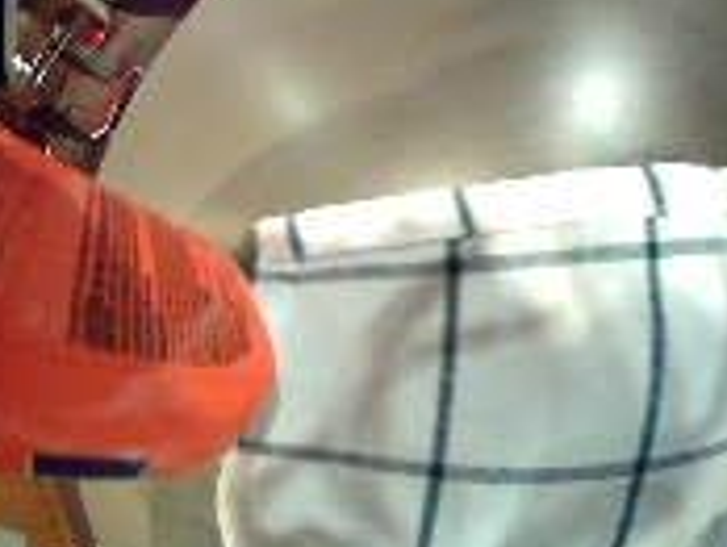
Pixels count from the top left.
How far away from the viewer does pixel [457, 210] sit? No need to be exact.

Approximately 9 centimeters

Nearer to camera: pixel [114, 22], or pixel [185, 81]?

Pixel [185, 81]

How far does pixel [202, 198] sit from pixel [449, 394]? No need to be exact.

Approximately 13 centimeters

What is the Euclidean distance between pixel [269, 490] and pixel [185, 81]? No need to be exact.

Approximately 24 centimeters

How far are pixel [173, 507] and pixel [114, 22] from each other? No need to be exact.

Approximately 476 centimeters

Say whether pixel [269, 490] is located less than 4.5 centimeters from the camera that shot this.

No

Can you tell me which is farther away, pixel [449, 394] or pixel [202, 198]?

Pixel [202, 198]

